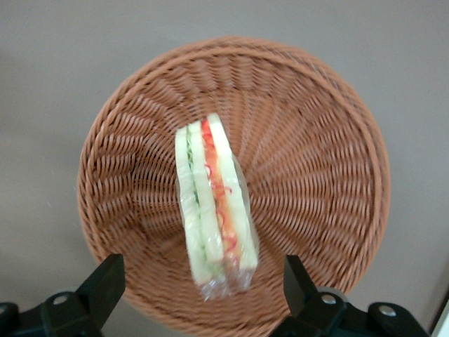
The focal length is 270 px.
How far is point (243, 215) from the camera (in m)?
0.200
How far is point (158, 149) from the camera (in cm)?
28.8
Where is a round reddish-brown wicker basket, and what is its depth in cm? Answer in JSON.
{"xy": [315, 161], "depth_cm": 29.0}
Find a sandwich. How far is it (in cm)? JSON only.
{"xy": [215, 211], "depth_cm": 20.4}
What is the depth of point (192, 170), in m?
0.230
